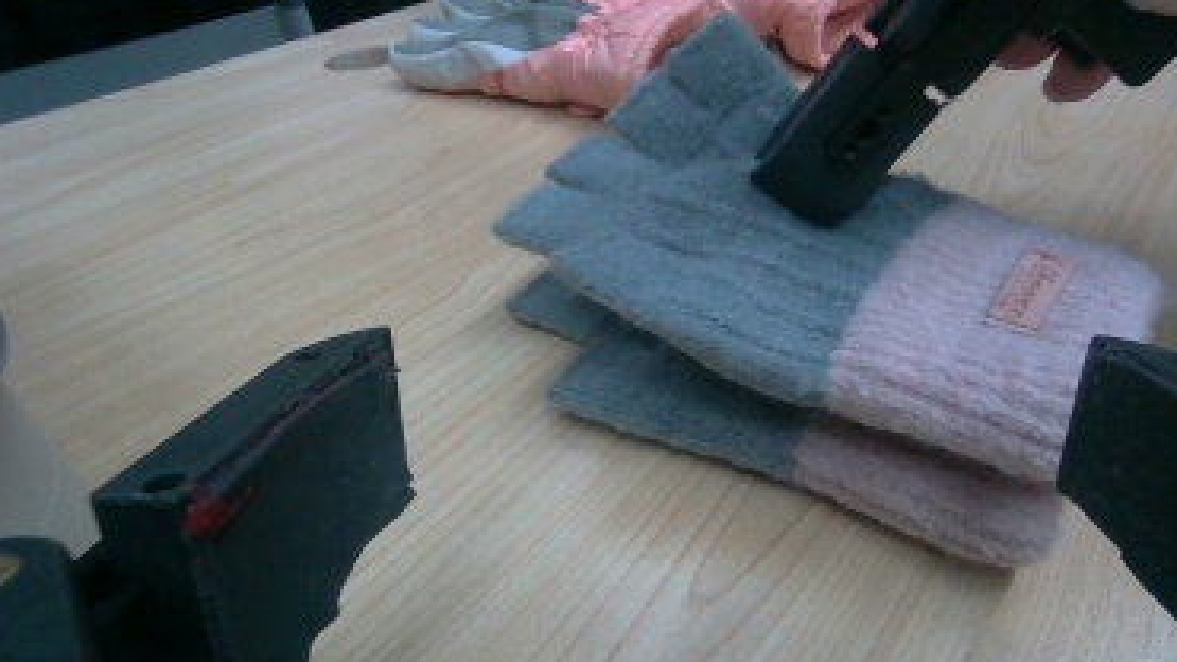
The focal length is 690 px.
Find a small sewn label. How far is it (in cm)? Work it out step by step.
Pixel: (1041, 278)
Opposite edges: (1012, 278), (1055, 304)
Apparent size = √((1055 - 1012)² + (304 - 278)²) = 50 px
Real size ≈ 1.0 cm
Depth = focal length × real size / apparent size = 690 × 1.0 / 50 = 13.8 cm
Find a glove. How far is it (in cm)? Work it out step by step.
Pixel: (631, 389)
Opposite edges: (581, 353), (1047, 550)
Apparent size = √((1047 - 581)² + (550 - 353)²) = 506 px
Real size ≈ 11.6 cm
Depth = focal length × real size / apparent size = 690 × 11.6 / 506 = 15.8 cm
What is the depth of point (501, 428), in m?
0.18
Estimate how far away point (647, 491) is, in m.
0.16
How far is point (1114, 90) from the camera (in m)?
0.34
